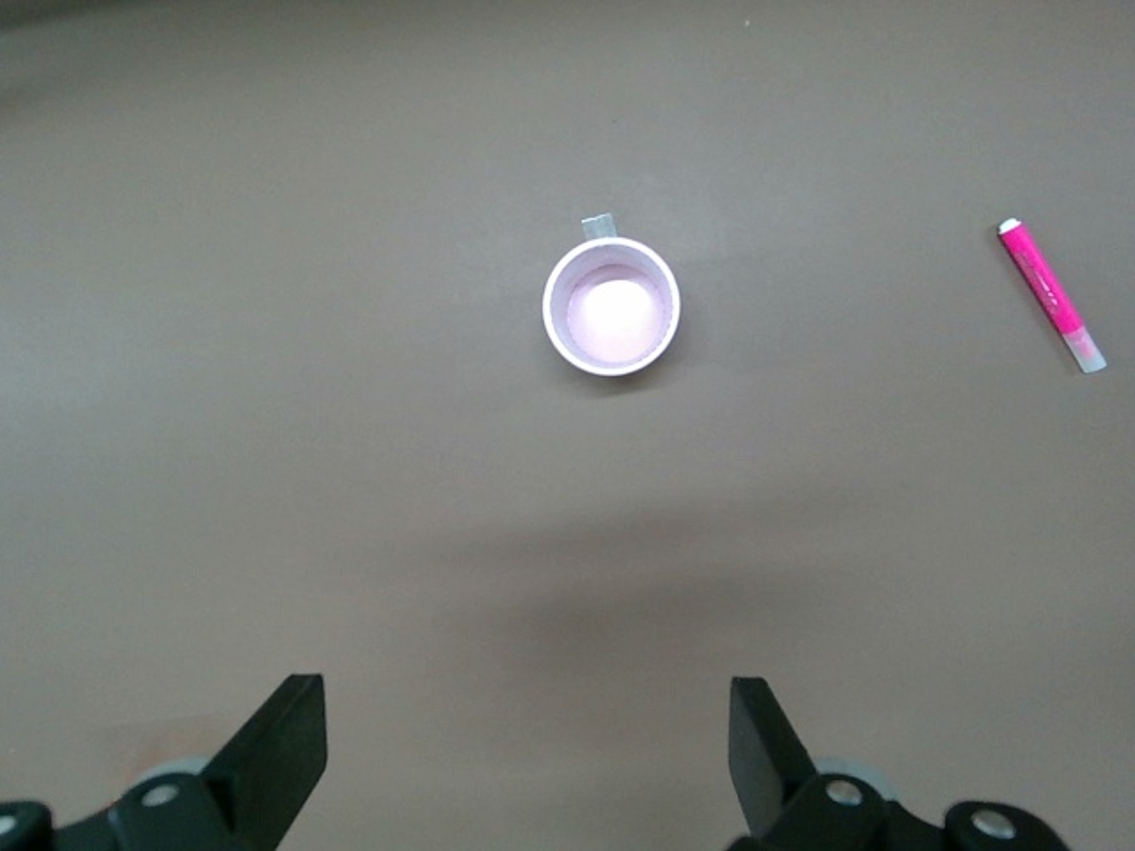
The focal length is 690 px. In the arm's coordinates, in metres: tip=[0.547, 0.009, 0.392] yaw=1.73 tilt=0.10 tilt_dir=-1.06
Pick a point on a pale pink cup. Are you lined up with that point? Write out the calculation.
Pale pink cup: pixel (612, 305)
Where the gripper would land: (606, 450)
Error right in the image ~ 0.006 m
Error up in the image ~ 0.113 m
Image right, in the arm's axes = (cos(yaw), sin(yaw)) = (cos(1.73), sin(1.73)) = (-0.159, 0.987)
Image up, in the arm's axes = (-sin(yaw), cos(yaw)) = (-0.987, -0.159)
Move = error right * image right + error up * image up = 0.006 * (-0.159, 0.987) + 0.113 * (-0.987, -0.159) = (-0.112, -0.012) m
Target = tip + move = (0.547, 0.009) + (-0.112, -0.012) = (0.435, -0.003) m
Length of the move = sqrt((-0.112)**2 + (-0.012)**2) = 0.113 m
Lined up (within 0.02 m)? 0.113 >= 0.02, so no
